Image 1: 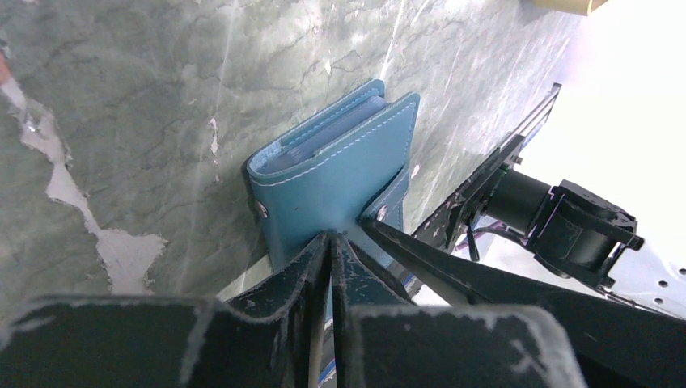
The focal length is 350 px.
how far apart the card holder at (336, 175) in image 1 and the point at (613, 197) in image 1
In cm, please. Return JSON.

{"estimate_cm": 68.2}

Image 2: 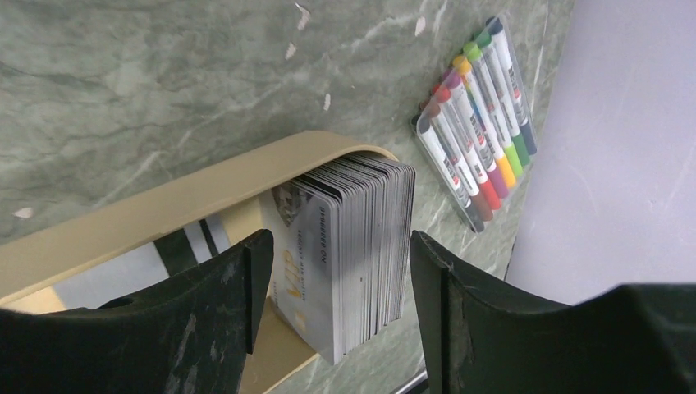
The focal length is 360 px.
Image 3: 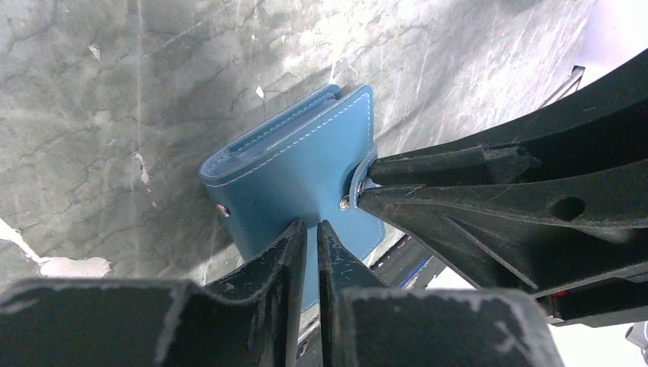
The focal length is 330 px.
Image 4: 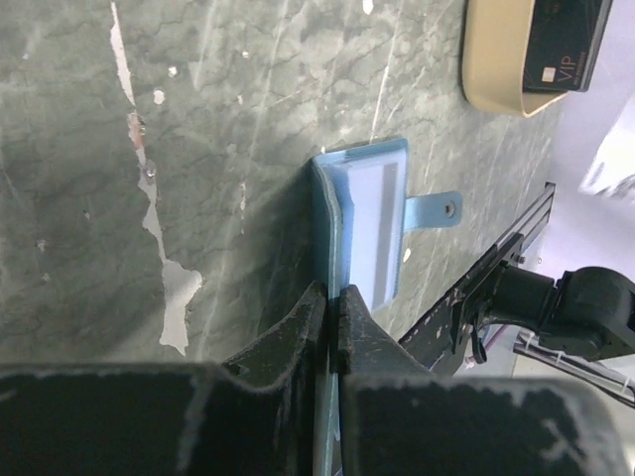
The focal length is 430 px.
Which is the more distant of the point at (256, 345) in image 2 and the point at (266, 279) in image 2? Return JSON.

{"estimate": "point at (256, 345) in image 2"}

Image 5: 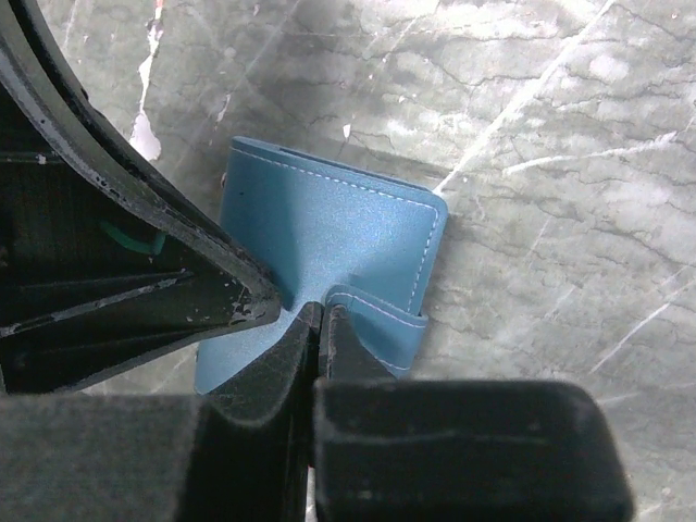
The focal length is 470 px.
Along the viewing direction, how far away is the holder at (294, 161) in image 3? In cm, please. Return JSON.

{"estimate_cm": 12.6}

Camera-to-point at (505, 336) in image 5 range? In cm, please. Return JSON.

{"estimate_cm": 16.1}

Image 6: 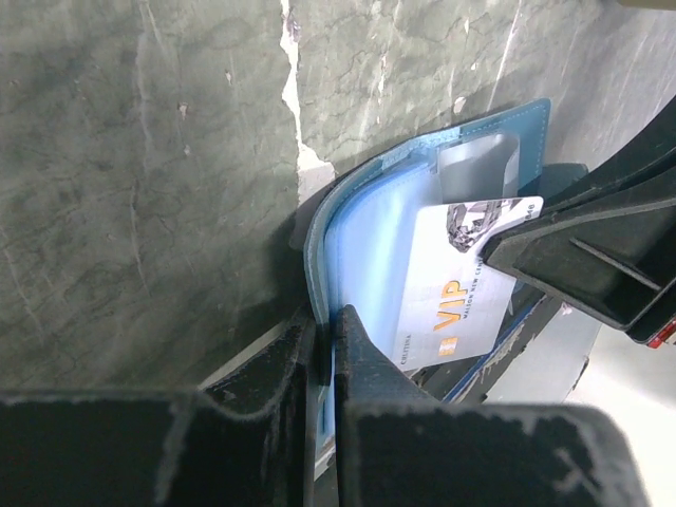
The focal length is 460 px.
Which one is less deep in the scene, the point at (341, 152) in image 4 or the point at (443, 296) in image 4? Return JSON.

{"estimate": "point at (341, 152) in image 4"}

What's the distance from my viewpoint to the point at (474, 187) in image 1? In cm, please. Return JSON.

{"estimate_cm": 37.1}

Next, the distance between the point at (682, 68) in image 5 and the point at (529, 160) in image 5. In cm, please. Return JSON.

{"estimate_cm": 4.6}

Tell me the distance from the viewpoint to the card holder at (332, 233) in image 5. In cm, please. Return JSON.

{"estimate_cm": 15.3}

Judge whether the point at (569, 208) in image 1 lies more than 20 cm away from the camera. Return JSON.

{"estimate": true}

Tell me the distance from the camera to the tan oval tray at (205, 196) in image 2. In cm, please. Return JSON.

{"estimate_cm": 12.4}

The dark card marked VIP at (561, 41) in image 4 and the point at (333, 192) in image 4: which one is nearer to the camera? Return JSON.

{"estimate": "point at (333, 192) in image 4"}

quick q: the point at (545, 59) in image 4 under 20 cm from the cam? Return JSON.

{"estimate": false}

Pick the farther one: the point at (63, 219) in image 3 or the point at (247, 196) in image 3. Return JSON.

{"estimate": "point at (247, 196) in image 3"}

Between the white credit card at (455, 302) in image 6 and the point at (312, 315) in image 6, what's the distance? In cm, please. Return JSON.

{"estimate_cm": 8.3}

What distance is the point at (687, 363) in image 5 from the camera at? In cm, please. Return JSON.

{"estimate_cm": 14.5}

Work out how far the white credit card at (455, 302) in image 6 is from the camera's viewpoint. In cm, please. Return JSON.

{"estimate_cm": 19.1}

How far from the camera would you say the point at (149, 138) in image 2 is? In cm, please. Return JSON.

{"estimate_cm": 13.8}

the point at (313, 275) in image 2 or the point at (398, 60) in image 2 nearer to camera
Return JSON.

{"estimate": "point at (313, 275) in image 2"}

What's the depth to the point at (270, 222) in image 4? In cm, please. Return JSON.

{"estimate_cm": 18.2}

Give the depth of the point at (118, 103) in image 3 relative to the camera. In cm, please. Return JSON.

{"estimate_cm": 9.2}

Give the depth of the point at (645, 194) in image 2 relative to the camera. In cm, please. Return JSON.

{"estimate_cm": 34.8}

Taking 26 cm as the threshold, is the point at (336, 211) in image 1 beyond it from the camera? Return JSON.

{"estimate": false}

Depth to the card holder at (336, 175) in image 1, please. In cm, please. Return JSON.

{"estimate_cm": 12.6}

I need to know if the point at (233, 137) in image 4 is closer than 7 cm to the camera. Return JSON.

{"estimate": false}

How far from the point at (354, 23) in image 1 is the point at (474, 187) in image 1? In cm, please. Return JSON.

{"estimate_cm": 28.8}

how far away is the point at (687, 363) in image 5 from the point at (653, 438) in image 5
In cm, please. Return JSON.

{"estimate_cm": 2.8}

